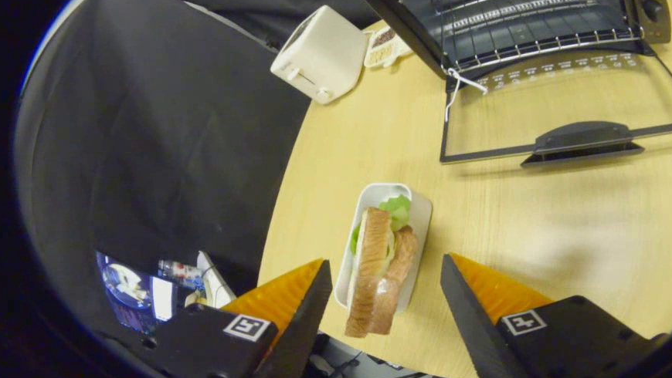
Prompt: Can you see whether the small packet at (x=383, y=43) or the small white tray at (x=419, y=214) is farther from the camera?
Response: The small packet.

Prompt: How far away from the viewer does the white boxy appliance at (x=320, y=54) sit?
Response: 15.0 inches.

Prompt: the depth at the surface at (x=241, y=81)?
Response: 30.0 inches.

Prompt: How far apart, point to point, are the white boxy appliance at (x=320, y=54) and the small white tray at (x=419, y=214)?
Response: 13.6 inches.

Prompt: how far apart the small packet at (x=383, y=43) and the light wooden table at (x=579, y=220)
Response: 19.2 inches.

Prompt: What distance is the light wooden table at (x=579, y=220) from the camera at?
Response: 5.2 inches.

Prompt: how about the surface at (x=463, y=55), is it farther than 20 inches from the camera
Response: No.

